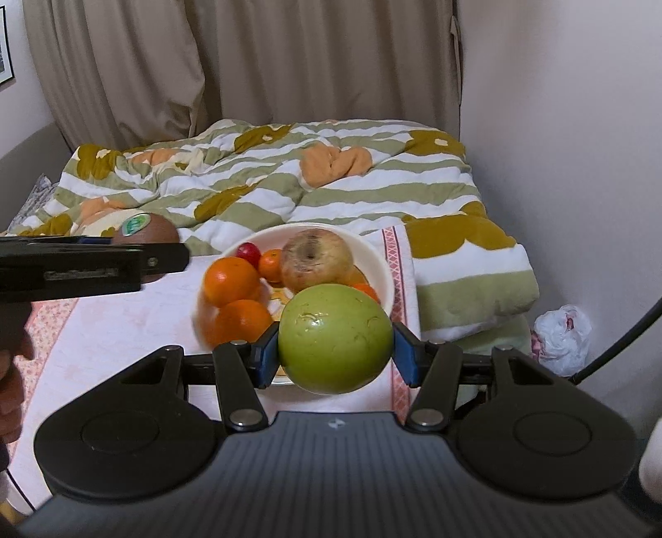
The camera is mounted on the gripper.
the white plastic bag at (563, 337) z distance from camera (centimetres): 50.2
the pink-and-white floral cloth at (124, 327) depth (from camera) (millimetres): 310
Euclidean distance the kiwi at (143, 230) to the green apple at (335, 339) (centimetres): 15.1
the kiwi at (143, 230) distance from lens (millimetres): 176
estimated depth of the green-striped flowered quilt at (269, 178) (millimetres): 804
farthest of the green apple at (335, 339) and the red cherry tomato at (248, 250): red cherry tomato
